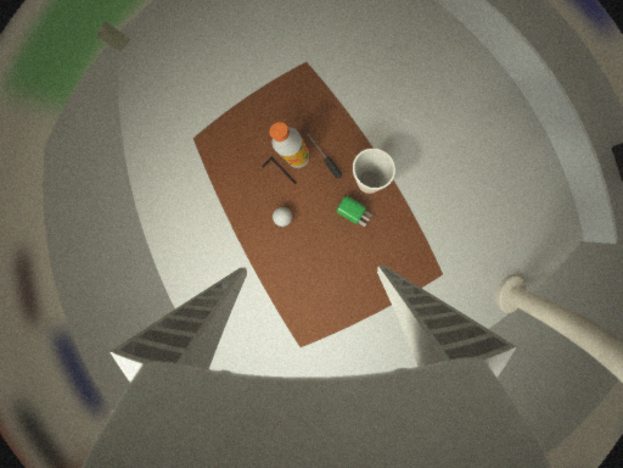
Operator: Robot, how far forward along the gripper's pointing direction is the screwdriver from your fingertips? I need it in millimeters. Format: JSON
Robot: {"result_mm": 363}
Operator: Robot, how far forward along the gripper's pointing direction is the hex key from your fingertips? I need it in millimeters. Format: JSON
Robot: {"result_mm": 390}
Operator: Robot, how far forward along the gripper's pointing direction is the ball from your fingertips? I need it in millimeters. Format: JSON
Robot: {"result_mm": 325}
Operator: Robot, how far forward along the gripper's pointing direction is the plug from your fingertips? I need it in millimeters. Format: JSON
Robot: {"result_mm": 307}
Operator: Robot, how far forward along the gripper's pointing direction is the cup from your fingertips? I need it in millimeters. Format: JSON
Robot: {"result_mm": 341}
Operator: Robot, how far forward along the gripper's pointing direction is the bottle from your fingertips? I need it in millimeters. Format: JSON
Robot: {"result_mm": 284}
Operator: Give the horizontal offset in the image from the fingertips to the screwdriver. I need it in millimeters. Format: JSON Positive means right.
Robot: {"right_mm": 39}
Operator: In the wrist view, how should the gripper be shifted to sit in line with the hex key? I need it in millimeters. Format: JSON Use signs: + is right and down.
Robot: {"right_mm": -66, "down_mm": -42}
